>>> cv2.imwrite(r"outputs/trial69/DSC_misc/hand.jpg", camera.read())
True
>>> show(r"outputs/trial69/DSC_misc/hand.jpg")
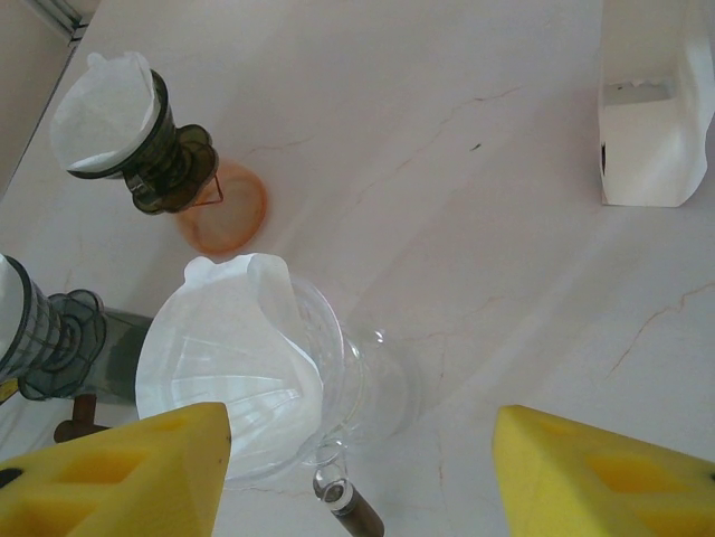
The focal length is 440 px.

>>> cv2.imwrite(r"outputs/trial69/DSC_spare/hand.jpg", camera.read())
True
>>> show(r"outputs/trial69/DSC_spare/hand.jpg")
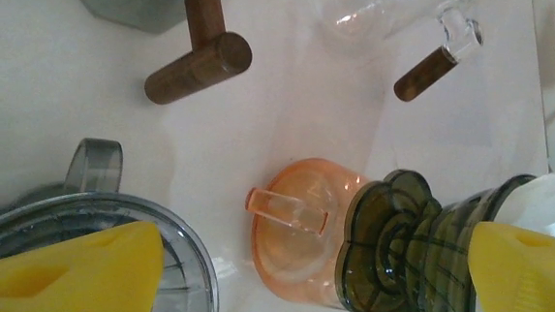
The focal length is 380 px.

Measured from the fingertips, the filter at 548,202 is 12.7 centimetres away.
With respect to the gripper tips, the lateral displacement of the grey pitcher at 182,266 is 5.6 centimetres to the left.
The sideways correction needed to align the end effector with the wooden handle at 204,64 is 4.8 centimetres to the left.
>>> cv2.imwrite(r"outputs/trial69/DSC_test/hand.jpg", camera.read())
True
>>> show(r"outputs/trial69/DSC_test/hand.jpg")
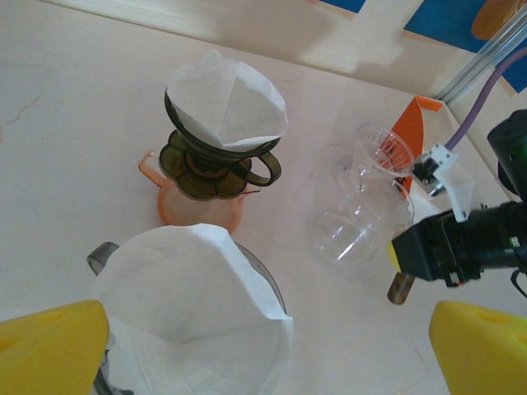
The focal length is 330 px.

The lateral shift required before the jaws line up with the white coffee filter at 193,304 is 4.5 centimetres to the left.
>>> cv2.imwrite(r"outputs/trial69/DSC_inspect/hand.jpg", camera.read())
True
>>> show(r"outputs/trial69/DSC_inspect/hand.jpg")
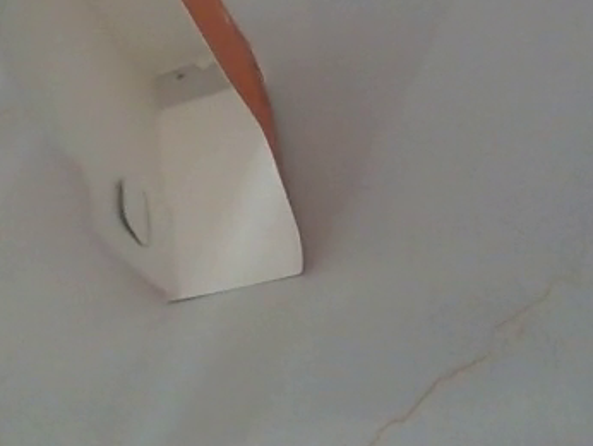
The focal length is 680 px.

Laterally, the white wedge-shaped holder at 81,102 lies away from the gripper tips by 9.0 centimetres to the left.
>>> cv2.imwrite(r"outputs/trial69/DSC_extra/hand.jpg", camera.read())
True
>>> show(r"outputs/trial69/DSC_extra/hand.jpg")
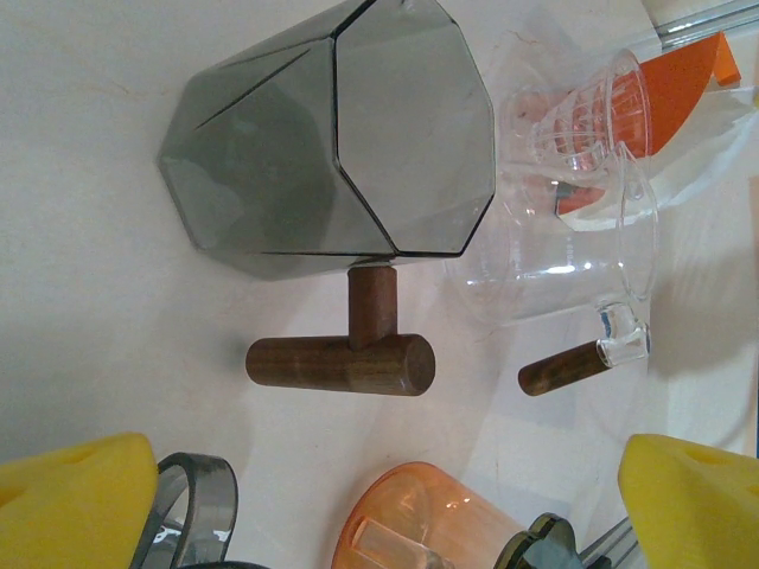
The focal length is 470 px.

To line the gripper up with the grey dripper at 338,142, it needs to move 1.3 centimetres to the left.
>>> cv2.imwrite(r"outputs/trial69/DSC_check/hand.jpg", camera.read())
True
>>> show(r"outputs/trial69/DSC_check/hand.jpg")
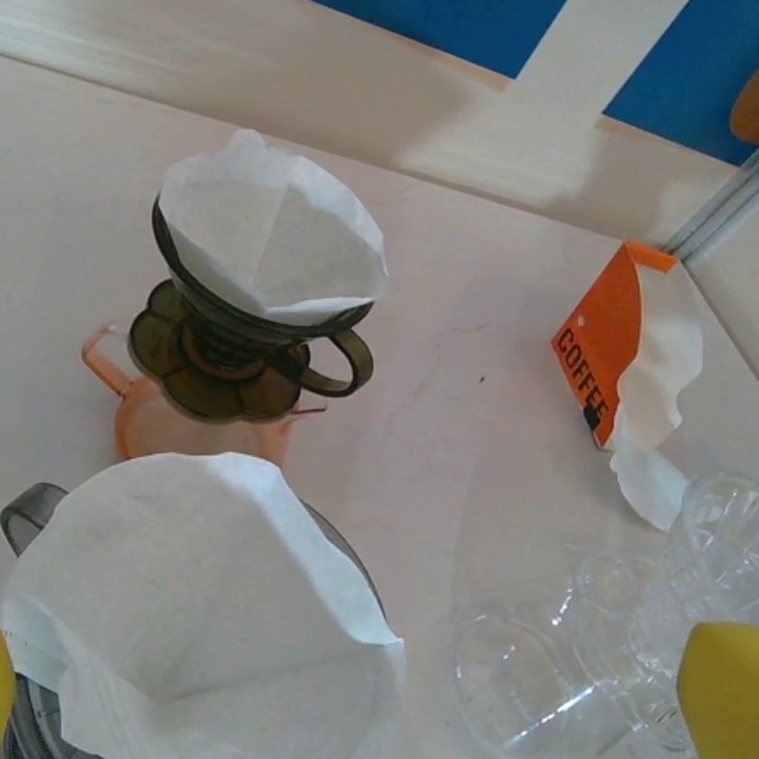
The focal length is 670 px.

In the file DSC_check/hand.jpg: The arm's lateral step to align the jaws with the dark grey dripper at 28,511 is 8.7 centimetres to the left.
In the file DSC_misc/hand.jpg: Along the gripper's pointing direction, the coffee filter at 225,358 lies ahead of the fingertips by 10.5 centimetres.
